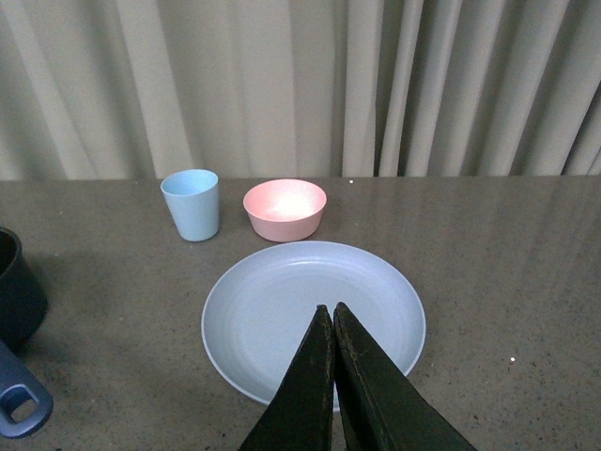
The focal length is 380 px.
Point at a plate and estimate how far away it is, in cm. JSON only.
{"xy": [259, 307], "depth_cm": 41.7}
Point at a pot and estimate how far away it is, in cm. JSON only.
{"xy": [23, 303], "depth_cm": 38.1}
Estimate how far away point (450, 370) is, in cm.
35.4
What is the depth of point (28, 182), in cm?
69.6
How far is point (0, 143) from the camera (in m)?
0.676
